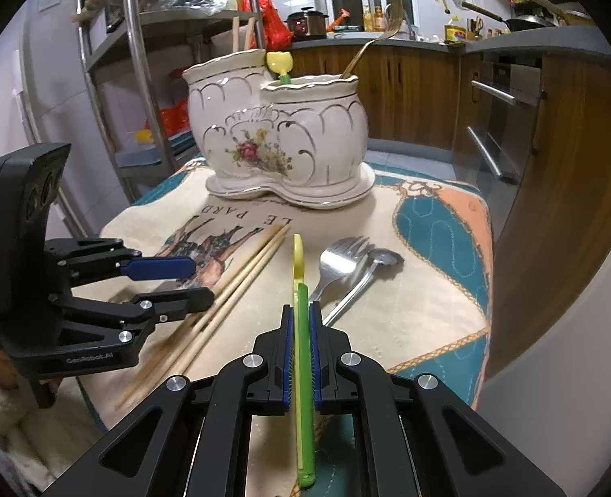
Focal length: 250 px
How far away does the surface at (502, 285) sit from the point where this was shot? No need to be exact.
47 cm.
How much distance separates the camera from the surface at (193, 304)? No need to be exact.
15 cm.
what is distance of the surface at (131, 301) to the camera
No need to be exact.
12 cm.
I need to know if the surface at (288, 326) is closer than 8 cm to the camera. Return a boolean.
False
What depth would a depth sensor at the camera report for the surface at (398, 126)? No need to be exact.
137 cm.
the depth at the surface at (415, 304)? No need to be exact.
14 cm.
